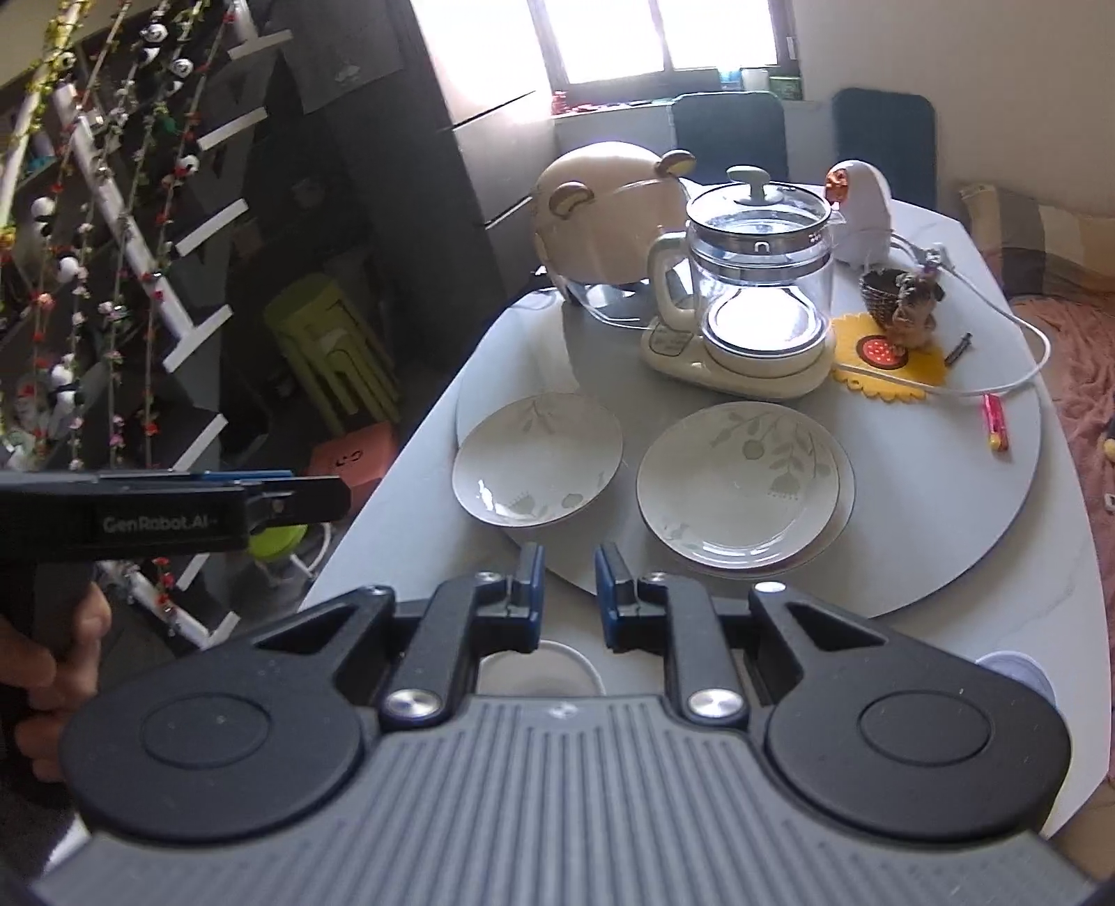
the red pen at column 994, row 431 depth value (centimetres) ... 41.2
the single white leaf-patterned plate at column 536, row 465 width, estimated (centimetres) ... 18.5
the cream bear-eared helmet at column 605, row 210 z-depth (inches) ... 23.5
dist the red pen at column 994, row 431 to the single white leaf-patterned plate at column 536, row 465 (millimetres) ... 515
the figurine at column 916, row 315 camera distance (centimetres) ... 48.9
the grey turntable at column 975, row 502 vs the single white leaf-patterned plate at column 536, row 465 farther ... single white leaf-patterned plate
